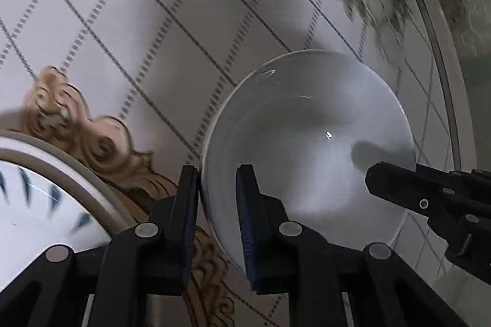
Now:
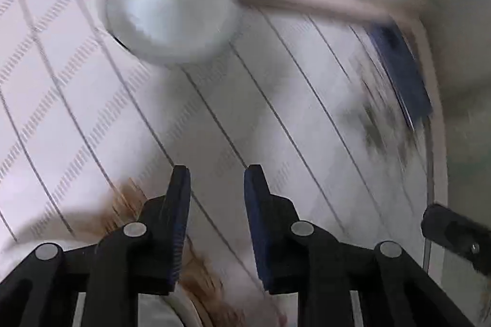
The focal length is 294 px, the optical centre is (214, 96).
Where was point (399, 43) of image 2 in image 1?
out of view
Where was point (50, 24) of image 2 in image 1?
out of view
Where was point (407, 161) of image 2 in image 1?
[402, 30]
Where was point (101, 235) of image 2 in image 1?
[30, 136]
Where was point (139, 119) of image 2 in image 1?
[64, 0]
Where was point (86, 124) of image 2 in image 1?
[12, 18]
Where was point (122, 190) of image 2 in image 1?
[48, 77]
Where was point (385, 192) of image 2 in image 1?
[384, 63]
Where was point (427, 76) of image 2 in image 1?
out of view
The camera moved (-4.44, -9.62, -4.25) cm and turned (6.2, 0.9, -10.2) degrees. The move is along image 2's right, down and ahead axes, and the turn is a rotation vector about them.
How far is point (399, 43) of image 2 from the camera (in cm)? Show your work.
Match in image 1: out of view, so can't triangulate
Estimated depth ≈ 37.2 cm
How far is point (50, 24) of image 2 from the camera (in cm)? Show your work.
Match in image 1: out of view, so can't triangulate
Estimated depth ≈ 24.9 cm
